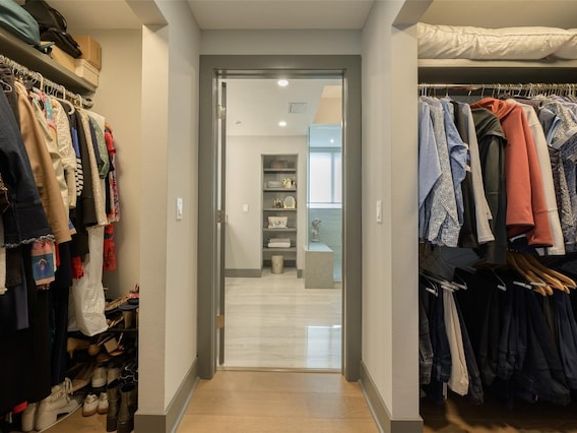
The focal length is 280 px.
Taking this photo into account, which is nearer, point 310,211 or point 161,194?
point 161,194

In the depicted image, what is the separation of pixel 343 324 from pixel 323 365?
1.43 ft

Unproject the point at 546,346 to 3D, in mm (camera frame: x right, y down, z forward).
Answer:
(1329, 670, 1490)

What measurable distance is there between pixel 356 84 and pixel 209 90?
100cm

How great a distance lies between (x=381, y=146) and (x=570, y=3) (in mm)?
1540

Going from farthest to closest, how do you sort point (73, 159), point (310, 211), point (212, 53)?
point (310, 211)
point (212, 53)
point (73, 159)

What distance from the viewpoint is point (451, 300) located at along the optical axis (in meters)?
1.53

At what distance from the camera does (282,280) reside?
4710 mm

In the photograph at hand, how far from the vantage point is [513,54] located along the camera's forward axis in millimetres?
1593

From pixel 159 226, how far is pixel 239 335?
5.34 ft

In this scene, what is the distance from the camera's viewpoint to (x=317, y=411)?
1.64 metres

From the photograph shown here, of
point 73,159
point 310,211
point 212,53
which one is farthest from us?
point 310,211

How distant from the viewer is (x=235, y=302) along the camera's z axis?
354 centimetres

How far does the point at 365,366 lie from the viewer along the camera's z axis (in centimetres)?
182

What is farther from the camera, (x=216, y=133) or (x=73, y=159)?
(x=216, y=133)

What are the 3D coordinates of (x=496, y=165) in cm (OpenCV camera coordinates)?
(98, -24, 136)

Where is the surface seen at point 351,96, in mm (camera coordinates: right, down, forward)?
(431, -825, 1926)

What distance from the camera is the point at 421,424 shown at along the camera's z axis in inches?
53.8

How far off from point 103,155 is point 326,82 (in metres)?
2.11

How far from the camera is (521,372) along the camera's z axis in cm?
154

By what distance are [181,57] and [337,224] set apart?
3.45 m

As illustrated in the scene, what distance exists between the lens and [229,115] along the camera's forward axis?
12.7 ft
